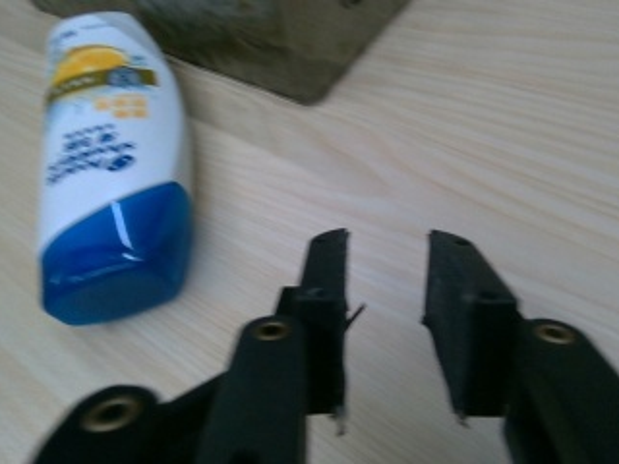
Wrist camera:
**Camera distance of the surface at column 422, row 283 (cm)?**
15.2 cm

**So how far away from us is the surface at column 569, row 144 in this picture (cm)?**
16.9 cm

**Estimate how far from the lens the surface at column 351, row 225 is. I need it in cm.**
17.1 cm

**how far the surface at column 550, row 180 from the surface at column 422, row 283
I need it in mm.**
69 mm

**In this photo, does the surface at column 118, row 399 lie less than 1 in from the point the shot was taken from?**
no

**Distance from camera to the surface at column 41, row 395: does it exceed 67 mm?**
yes

